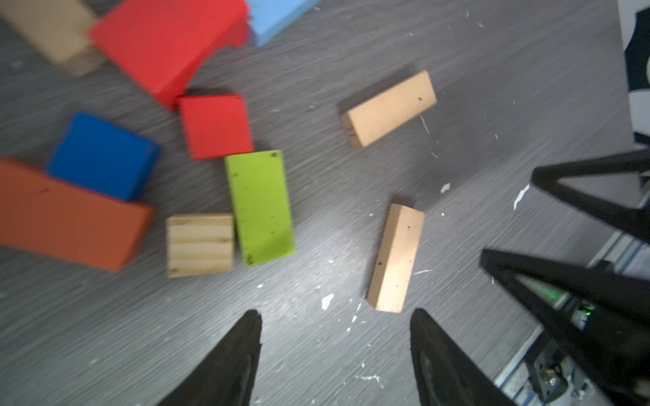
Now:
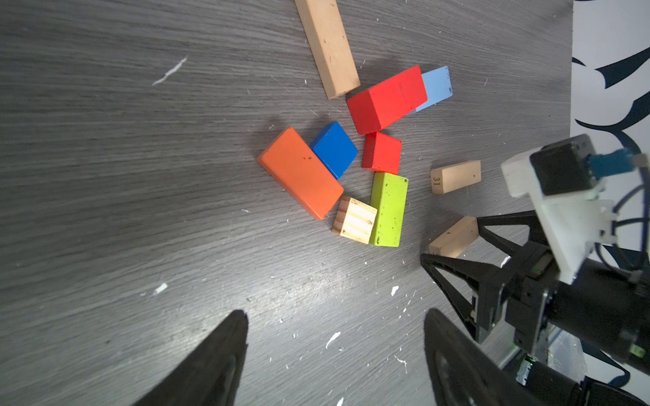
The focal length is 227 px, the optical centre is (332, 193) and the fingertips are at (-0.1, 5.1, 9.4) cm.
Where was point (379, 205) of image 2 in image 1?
[235, 208]
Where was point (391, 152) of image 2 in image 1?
[225, 120]
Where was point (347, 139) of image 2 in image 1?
[123, 134]
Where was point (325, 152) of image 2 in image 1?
[77, 166]
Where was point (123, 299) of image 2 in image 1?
out of view
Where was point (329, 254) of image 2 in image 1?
[188, 297]
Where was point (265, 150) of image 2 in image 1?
out of view
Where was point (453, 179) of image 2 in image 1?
[376, 119]
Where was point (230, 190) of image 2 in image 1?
out of view
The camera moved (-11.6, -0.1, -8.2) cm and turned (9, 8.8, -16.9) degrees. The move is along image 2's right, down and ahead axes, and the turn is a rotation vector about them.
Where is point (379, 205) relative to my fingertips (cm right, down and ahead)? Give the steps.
In image 1: (235, 208)
Lens distortion: small
With the camera's turn undone = (235, 208) rotated by (-9, -8.8, 16.9) degrees = (184, 209)
Disparity in x = 184 - 379 = -195 px
Pixels from centre = 184 - 332 = -148 px
Depth = (focal length × move right - pixels from centre × move ahead) / disparity = (227 × (-11.6) - (-148) × (-8.2)) / (-195) = (-2633.2 - 1213.6) / (-195) = -3846.8 / (-195) = 19.7 cm
Right of the camera = (x - centre x) × depth / focal length = (379 - 332) × 19.7 / 227 = 4.1 cm
Down from the camera = (y - centre y) × depth / focal length = (205 - 193) × 19.7 / 227 = 1.0 cm
Offset = (right, down, depth) - fingertips = (4.1, 1.0, 19.7) - (-0.1, 5.1, 9.4) = (4.2, -4.1, 10.3) cm
Is that point where the fingertips would close? no
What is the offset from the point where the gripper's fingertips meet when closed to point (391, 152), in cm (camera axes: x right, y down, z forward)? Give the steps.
In image 1: (225, 120)
Lens distortion: small
With the camera's turn undone = (225, 120) rotated by (-9, -8.8, 16.9) degrees = (208, 120)
Disparity in x = 208 - 391 = -183 px
Pixels from centre = 208 - 332 = -124 px
Depth = (focal length × move right - pixels from centre × move ahead) / disparity = (227 × (-11.6) - (-124) × (-8.2)) / (-183) = (-2633.2 - 1016.8) / (-183) = -3650 / (-183) = 19.9 cm
Right of the camera ≈ 5.2 cm
Down from the camera ≈ -3.4 cm
Offset = (right, down, depth) - fingertips = (5.2, -3.4, 19.9) - (-0.1, 5.1, 9.4) = (5.3, -8.5, 10.5) cm
Is that point where the fingertips would close? no
